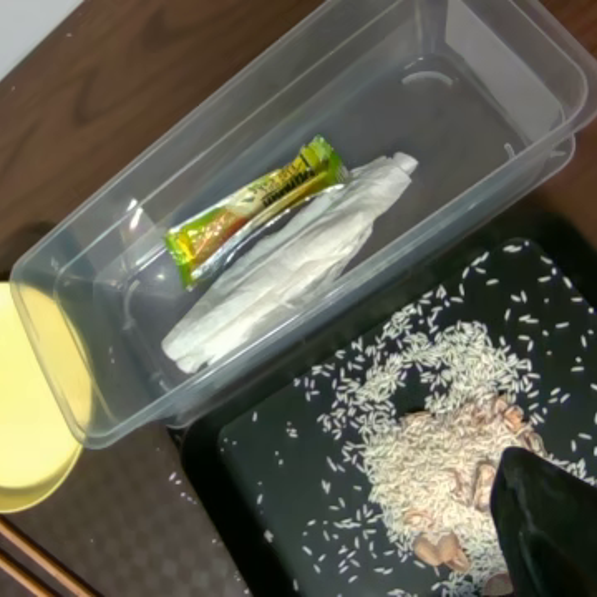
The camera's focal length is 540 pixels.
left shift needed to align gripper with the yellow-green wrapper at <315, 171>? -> No
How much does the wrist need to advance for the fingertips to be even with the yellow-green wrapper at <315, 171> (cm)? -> Approximately 28.4 cm.
